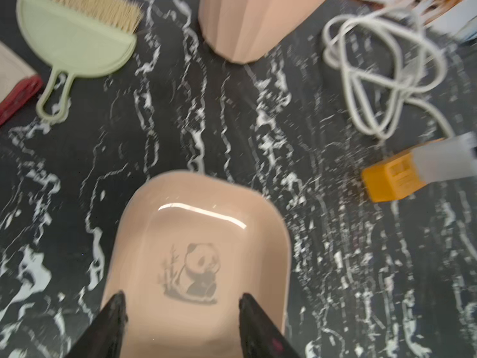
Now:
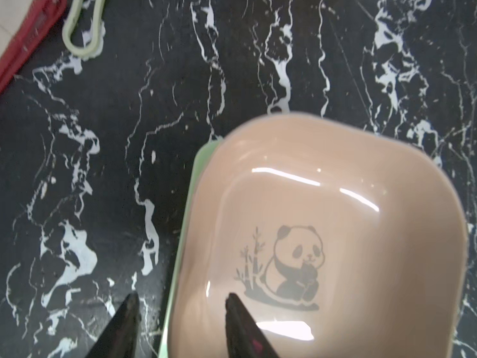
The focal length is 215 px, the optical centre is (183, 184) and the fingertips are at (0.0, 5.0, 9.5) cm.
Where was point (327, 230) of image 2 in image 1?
[221, 245]
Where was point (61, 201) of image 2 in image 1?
[23, 230]
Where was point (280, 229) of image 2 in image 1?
[189, 245]
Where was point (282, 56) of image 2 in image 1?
[197, 128]
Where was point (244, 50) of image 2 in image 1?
[171, 123]
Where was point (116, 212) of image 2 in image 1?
[70, 237]
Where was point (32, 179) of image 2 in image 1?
out of view
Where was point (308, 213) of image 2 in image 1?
[208, 234]
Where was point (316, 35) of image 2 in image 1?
[220, 116]
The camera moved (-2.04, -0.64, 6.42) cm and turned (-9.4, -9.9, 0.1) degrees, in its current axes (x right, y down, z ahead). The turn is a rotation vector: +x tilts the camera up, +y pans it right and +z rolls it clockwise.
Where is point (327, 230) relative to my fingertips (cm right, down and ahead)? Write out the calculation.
Match in image 1: (221, 245)
Lens distortion: small
Corrected for the turn = (221, 245) rotated by (9.4, 9.9, -0.1) degrees = (259, 210)
Shift in x = 259 - 327 = -68 px
Pixels from centre = 259 - 183 = 76 px
Depth = (focal length × move right - pixels from centre × move ahead) / shift = (215 × (-2.04) - 76 × 6.42) / (-68) = (-438.6 - 487.92) / (-68) = -926.52 / (-68) = 13.6 cm
Right of the camera ≈ 9.1 cm
Down from the camera ≈ 2.7 cm
From the fingertips = (right, down, depth) - fingertips = (9.1, 2.7, 13.6) - (0.0, 5.0, 9.5) = (9.1, -2.3, 4.1) cm
Would closing now pinch that exact spot? no
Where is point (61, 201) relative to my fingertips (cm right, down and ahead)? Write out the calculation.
Match in image 1: (23, 230)
Lens distortion: small
Corrected for the turn = (23, 230) rotated by (9.4, 9.9, -0.1) degrees = (77, 191)
Shift in x = 77 - 61 = 16 px
Pixels from centre = 77 - 183 = -106 px
Depth = (focal length × move right - pixels from centre × move ahead) / shift = (215 × (-2.04) - (-106) × 6.42) / 16 = (-438.6 - (-680.52)) / 16 = 241.92 / 16 = 15.1 cm
Right of the camera = (x - centre x) × depth / focal length = (61 - 183) × 15.1 / 215 = -8.6 cm
Down from the camera = (y - centre y) × depth / focal length = (201 - 184) × 15.1 / 215 = 1.2 cm
From the fingertips = (right, down, depth) - fingertips = (-8.6, 1.2, 15.1) - (0.0, 5.0, 9.5) = (-8.6, -3.8, 5.6) cm
Would closing now pinch that exact spot? no
